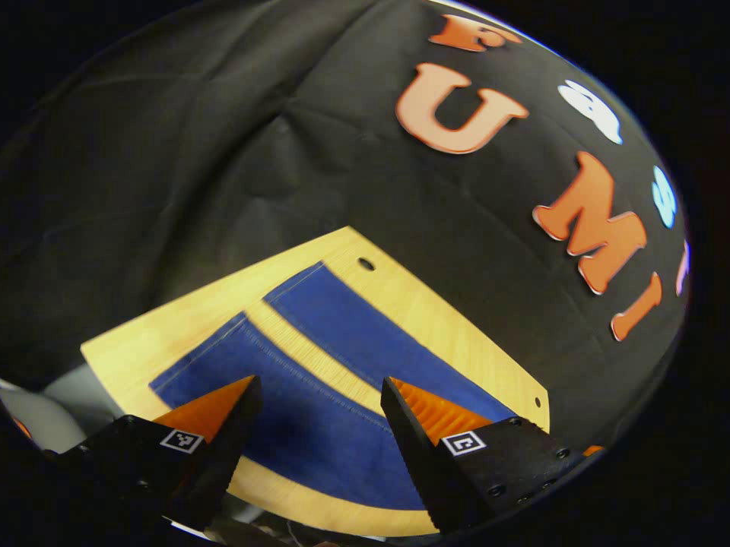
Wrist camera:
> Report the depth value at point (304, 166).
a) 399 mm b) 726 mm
b
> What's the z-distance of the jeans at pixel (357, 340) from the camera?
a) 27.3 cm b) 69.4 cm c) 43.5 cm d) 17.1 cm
c
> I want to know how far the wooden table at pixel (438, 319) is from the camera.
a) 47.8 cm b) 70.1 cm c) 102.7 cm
b
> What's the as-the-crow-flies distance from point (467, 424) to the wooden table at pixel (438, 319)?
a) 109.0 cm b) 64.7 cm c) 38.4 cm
b
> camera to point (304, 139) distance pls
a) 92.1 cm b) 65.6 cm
b
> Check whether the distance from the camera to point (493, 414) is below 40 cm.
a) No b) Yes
a
